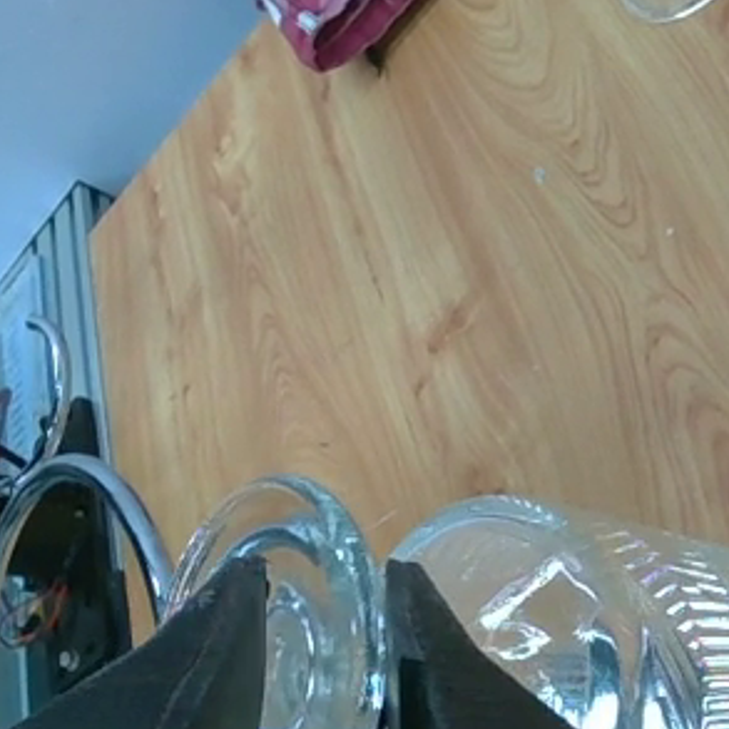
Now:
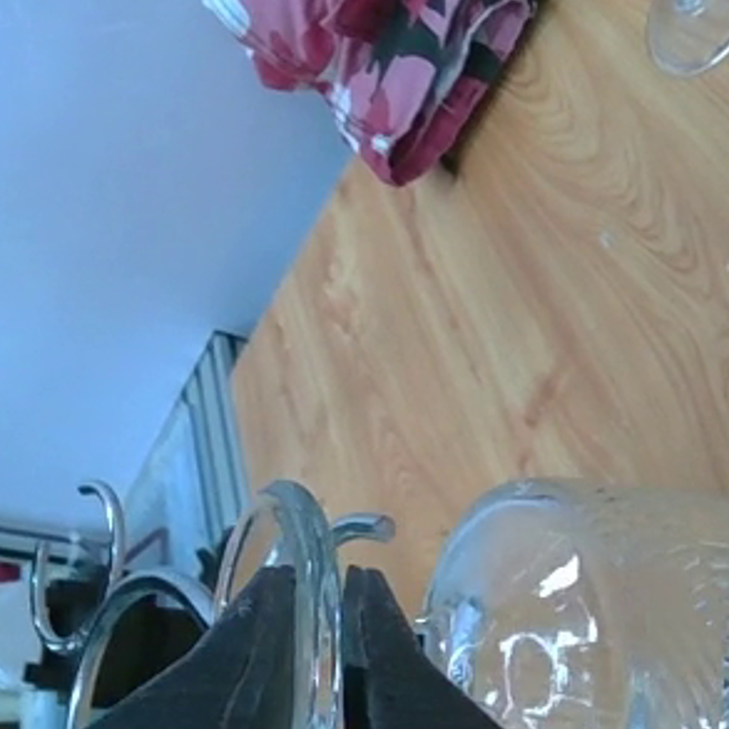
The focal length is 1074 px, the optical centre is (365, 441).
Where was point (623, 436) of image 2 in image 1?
[532, 382]
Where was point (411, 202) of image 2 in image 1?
[325, 88]
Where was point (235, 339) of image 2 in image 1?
[99, 194]
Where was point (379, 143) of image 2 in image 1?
[306, 20]
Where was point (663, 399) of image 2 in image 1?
[579, 352]
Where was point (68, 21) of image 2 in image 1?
out of view
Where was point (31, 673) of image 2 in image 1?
out of view
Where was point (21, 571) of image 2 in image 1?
out of view
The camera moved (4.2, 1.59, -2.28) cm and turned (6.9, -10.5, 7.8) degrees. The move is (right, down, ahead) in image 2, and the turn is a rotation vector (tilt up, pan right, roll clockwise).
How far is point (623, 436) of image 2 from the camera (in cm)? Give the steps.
In image 1: (532, 382)
Lens distortion: small
Corrected for the turn = (532, 382) rotated by (-6.9, 10.5, -7.8) degrees = (740, 475)
Disparity in x = 740 - 623 = 117 px
Pixels from centre = 740 - 365 = 375 px
Depth = (focal length * move right - pixels from centre * move ahead) / disparity = (1074 * 4.2 - 375 * (-2.28)) / 117 = (4510.8 - (-855)) / 117 = 5365.8 / 117 = 45.9 cm
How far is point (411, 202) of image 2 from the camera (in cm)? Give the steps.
In image 1: (325, 88)
Lens distortion: small
Corrected for the turn = (325, 88) rotated by (-6.9, 10.5, -7.8) degrees = (483, 220)
Disparity in x = 483 - 411 = 72 px
Pixels from centre = 483 - 365 = 118 px
Depth = (focal length * move right - pixels from centre * move ahead) / disparity = (1074 * 4.2 - 118 * (-2.28)) / 72 = (4510.8 - (-269.04)) / 72 = 4779.84 / 72 = 66.4 cm
